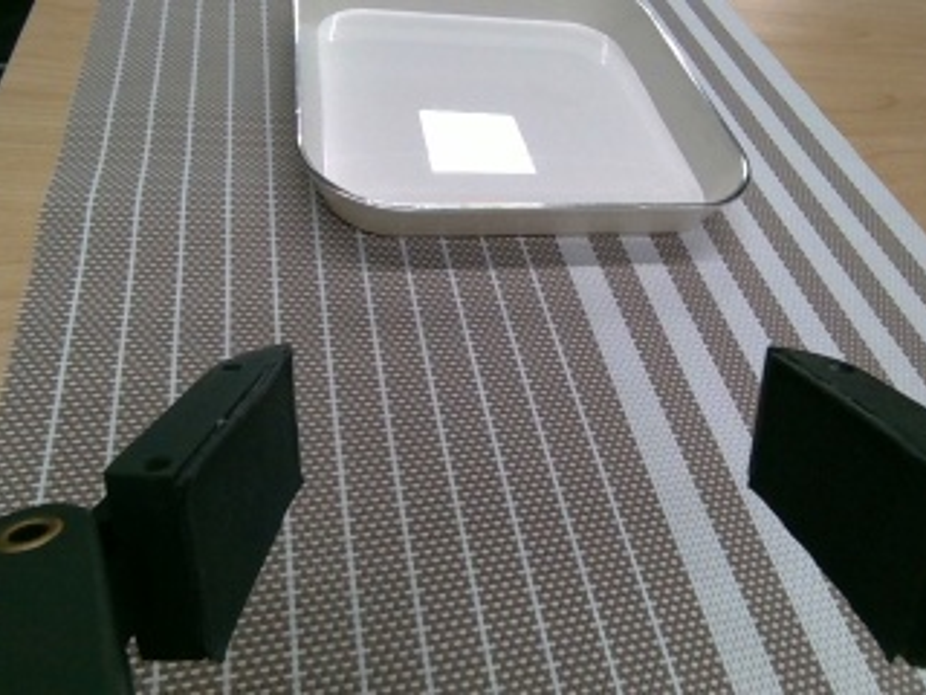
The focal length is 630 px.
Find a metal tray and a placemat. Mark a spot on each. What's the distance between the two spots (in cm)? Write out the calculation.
Metal tray: pixel (507, 117), depth ≈ 24.1 cm
Placemat: pixel (533, 545), depth ≈ 14.5 cm
Offset across the image ≈ 13.4 cm
Depth offset = 24.1 − 14.5 = 9.6 cm
Distance = √(offset across the image² + depth offset²) = √(13.4² + 9.6²) = 16.5 cm
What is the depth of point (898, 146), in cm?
27.5
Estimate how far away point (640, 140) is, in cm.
24.5
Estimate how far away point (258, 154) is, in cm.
20.8
